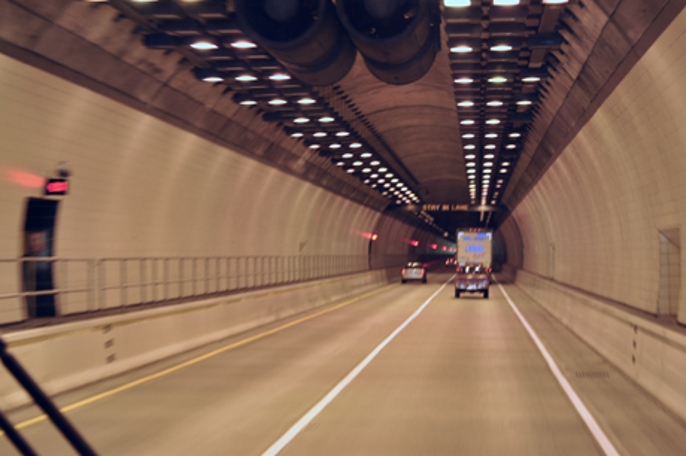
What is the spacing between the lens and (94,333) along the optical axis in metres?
14.3

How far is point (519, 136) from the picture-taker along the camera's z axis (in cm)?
2939

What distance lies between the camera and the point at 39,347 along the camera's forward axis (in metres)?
12.4

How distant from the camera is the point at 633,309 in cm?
2001

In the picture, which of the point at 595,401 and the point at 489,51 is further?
the point at 489,51

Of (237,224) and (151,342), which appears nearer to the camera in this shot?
(151,342)

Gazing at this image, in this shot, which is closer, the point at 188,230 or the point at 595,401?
the point at 595,401

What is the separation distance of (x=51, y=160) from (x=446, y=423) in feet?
36.4

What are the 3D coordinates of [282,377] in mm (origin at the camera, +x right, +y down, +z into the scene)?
(-1060, 2640, 14232)

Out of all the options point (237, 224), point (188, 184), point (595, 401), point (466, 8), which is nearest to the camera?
point (595, 401)

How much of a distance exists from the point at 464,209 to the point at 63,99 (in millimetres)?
44245

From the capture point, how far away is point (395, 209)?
200ft

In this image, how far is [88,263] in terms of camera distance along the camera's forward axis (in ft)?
61.4

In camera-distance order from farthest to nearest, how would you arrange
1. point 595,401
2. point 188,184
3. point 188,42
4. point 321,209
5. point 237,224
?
point 321,209 → point 237,224 → point 188,184 → point 188,42 → point 595,401

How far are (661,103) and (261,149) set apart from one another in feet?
56.1

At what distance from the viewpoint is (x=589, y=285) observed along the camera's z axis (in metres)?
28.6

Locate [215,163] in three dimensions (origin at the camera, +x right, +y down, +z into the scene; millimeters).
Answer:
(-4085, -2086, 25937)

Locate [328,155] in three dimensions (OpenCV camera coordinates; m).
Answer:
(-0.61, -3.16, 35.00)

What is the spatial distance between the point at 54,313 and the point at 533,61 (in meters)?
12.0

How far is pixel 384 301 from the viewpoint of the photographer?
1517 inches

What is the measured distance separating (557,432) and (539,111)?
16.0 meters

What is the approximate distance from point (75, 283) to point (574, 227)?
18968 millimetres

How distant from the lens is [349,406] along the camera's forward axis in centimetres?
1140
